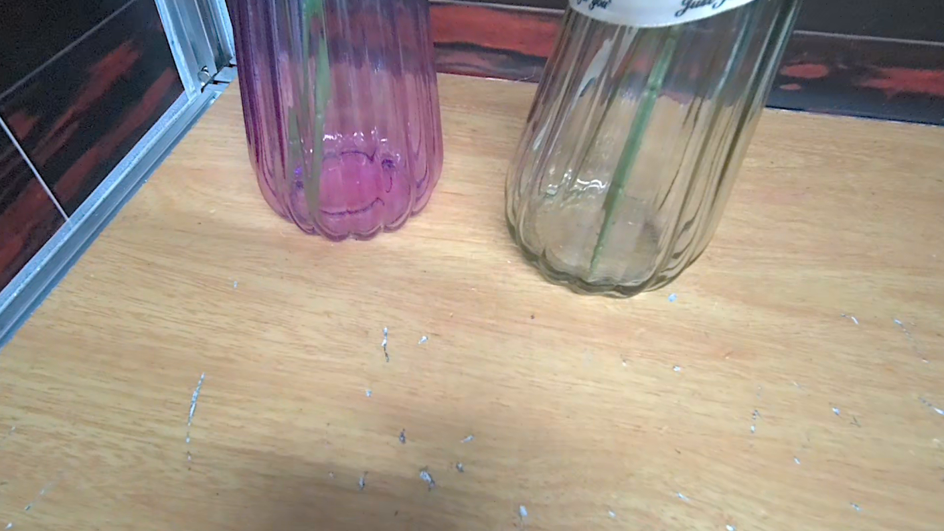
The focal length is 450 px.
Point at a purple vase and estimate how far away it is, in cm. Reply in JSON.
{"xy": [334, 110], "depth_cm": 20.7}
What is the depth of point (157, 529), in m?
0.16
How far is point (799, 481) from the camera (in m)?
0.18
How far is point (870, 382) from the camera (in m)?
0.20
